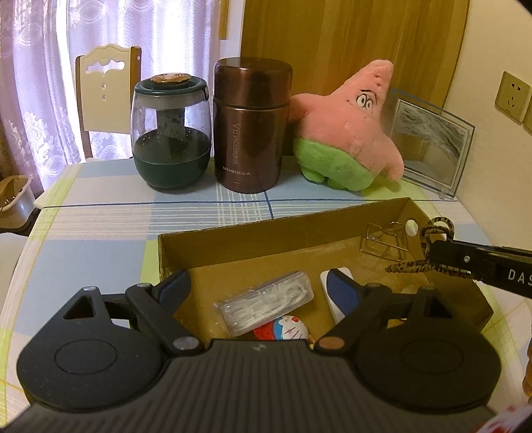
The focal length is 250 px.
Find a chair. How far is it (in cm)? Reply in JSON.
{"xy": [106, 89], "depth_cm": 78.1}
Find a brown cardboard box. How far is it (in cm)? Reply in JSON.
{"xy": [232, 242], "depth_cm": 26.1}
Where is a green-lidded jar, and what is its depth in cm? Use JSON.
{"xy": [171, 133], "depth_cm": 31.3}
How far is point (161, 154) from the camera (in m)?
0.321
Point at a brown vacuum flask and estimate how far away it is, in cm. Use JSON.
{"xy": [251, 126], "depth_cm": 31.6}
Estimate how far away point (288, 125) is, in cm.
39.1
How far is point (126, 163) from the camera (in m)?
0.406
